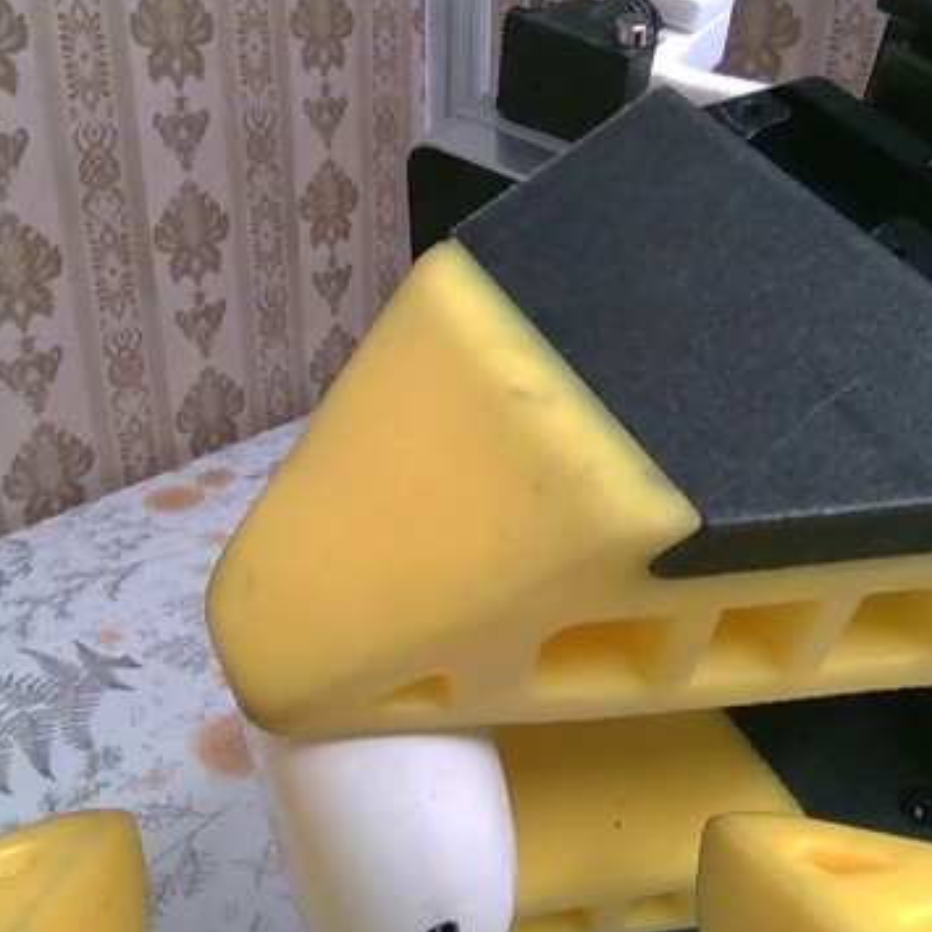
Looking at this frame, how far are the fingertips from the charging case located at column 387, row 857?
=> 1.4 cm.
